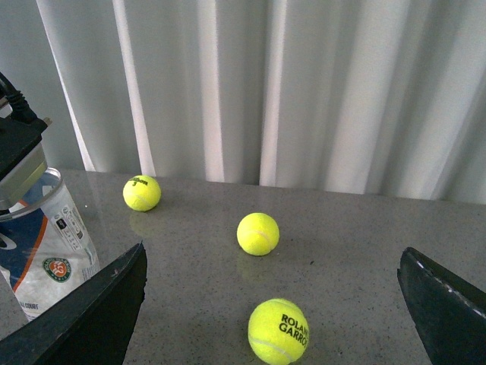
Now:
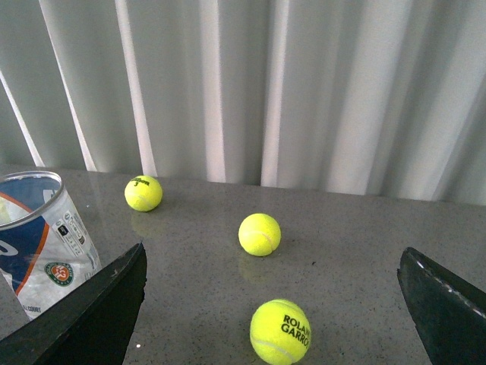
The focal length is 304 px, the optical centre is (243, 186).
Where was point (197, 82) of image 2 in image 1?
[195, 82]
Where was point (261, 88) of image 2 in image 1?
[259, 87]
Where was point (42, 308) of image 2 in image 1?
[39, 305]
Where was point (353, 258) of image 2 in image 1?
[352, 257]
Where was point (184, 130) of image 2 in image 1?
[182, 130]
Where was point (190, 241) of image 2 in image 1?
[188, 241]
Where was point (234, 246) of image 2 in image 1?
[232, 246]
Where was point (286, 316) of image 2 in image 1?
[284, 316]
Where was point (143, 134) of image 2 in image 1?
[142, 134]
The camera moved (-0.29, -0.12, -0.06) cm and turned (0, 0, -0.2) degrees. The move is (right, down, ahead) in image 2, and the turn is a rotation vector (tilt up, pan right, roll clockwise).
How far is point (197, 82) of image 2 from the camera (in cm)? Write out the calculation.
Match in image 1: (195, 82)
Lens distortion: small
With the camera's turn undone = (195, 82) rotated by (0, 0, 0.2) degrees = (195, 82)
Parallax in x = 195 − 197 = -2 px, too small to triangulate
Depth ≈ 60.6 cm
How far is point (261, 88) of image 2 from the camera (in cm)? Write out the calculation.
Match in image 1: (259, 87)
Lens distortion: small
With the camera's turn undone = (259, 87) rotated by (0, 0, 0.2) degrees = (259, 87)
Parallax in x = 259 − 261 = -2 px, too small to triangulate
Depth ≈ 59.9 cm
